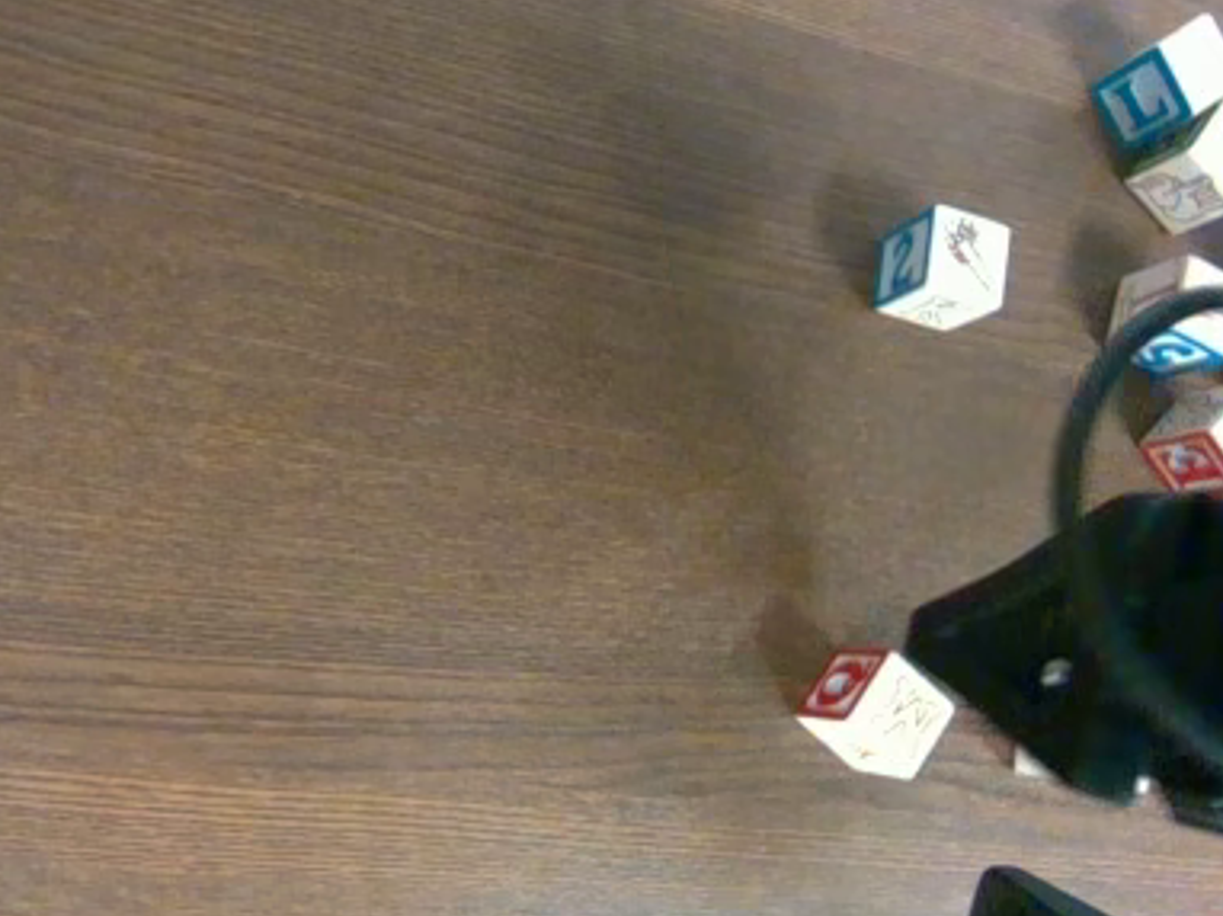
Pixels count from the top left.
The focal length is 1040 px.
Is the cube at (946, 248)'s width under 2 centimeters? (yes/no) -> No.
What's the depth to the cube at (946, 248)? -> That's 34.8 centimeters.
